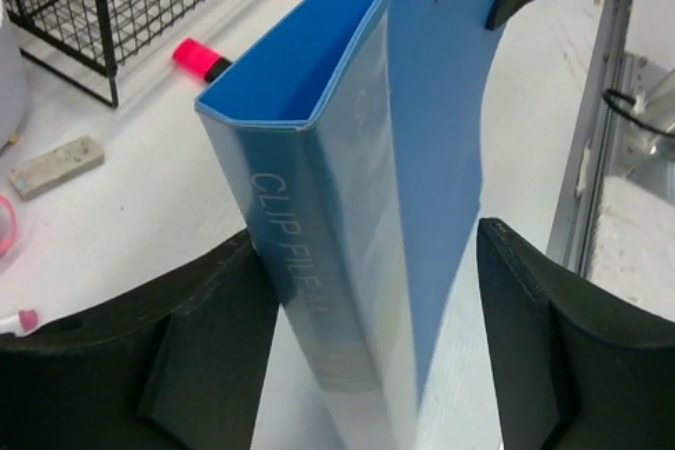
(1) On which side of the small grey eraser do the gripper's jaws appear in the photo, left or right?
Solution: right
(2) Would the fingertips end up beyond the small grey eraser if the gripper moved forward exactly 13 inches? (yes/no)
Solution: yes
